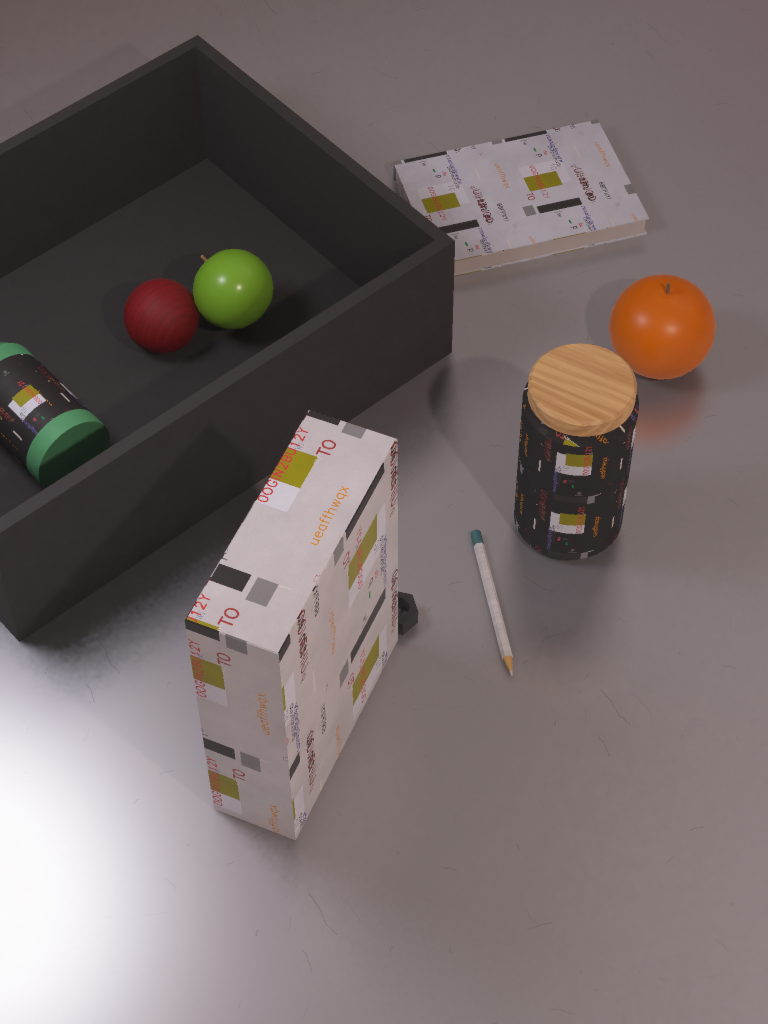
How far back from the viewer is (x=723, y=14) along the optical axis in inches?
69.60

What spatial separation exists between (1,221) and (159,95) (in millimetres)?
160

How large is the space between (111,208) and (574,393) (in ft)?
1.61

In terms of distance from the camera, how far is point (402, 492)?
1.45 meters

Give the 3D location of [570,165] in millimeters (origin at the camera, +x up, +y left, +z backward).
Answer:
(281, -151, -1628)

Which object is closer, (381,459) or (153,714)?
(381,459)

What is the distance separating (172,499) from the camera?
139.5cm

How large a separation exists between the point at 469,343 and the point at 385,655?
0.978 feet

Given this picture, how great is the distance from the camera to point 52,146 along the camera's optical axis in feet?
5.00

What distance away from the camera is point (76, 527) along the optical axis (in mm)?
1337

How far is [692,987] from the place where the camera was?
122.2cm

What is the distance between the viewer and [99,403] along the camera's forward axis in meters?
1.50

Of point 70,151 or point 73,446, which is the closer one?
point 73,446

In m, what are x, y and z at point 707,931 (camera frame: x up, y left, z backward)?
(-0.260, -0.200, -1.244)

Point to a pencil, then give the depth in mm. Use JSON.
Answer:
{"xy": [492, 599], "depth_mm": 1386}

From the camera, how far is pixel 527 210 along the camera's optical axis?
5.242 feet

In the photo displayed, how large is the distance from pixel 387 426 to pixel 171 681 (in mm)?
266

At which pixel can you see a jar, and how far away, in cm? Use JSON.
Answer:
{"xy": [575, 450], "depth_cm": 131.0}

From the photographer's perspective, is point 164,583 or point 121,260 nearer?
point 164,583
